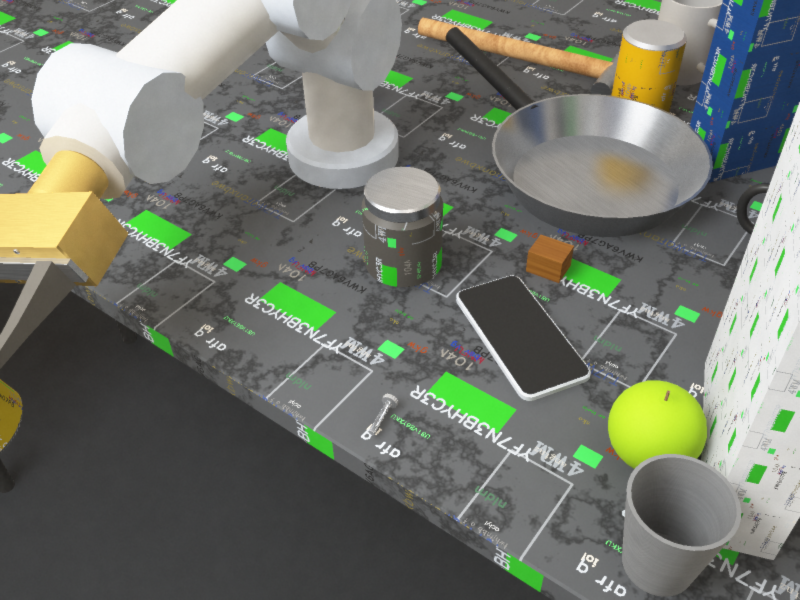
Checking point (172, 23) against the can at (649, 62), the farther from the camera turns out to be the can at (649, 62).
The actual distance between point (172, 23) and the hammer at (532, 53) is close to 569 millimetres.
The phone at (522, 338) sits 766 millimetres from the camera.
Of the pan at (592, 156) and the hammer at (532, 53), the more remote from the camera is the hammer.
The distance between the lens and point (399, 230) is 772 millimetres.
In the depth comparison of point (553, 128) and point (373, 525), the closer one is point (553, 128).
